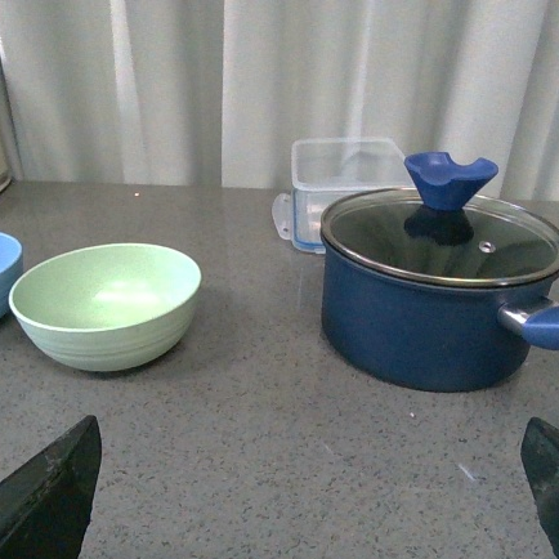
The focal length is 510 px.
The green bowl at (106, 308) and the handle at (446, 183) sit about 10.7 inches from each other.
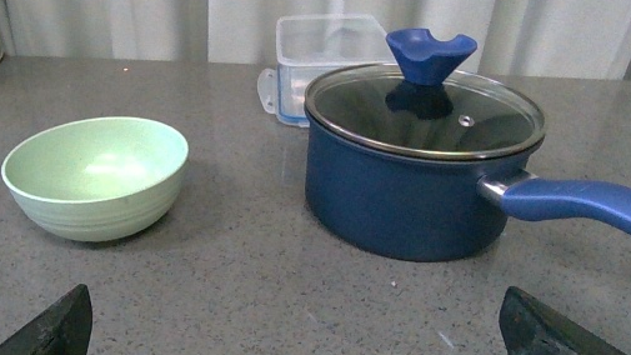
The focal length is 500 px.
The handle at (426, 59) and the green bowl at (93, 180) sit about 10.8 inches from each other.
